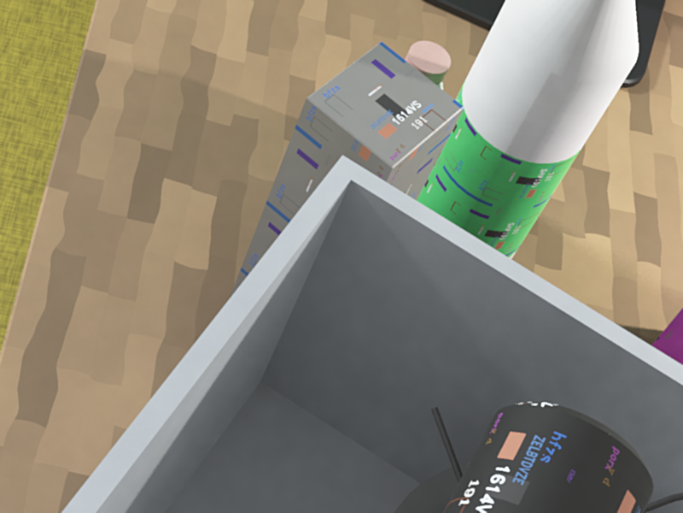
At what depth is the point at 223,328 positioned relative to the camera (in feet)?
2.372

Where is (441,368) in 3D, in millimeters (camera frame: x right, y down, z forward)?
(59, 66, 870)

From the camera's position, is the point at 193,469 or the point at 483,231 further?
the point at 483,231

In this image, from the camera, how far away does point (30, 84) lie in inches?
75.27

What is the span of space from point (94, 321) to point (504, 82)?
1.010ft

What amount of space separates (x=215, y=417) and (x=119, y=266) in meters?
0.181

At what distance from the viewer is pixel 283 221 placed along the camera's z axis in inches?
36.25

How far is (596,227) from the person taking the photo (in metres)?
1.138

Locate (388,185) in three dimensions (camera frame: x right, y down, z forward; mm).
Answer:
(25, -39, 807)

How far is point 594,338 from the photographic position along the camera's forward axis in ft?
2.595

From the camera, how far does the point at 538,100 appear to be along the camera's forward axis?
2.942 ft

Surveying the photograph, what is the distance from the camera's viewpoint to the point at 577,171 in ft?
3.829

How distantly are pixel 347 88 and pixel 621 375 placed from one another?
0.745 ft

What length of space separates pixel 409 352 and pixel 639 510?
201 millimetres

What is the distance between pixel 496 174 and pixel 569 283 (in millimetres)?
175

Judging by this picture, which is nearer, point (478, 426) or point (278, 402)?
point (478, 426)

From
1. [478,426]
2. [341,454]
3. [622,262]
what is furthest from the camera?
[622,262]

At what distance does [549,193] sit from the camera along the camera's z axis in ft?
3.229

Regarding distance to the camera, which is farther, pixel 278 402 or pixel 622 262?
pixel 622 262

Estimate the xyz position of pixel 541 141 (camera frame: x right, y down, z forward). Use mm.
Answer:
(125, -72, 923)

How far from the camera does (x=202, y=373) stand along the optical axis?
2.314 feet

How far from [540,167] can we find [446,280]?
0.161 metres

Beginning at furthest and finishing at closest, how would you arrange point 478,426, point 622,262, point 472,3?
point 472,3 > point 622,262 > point 478,426
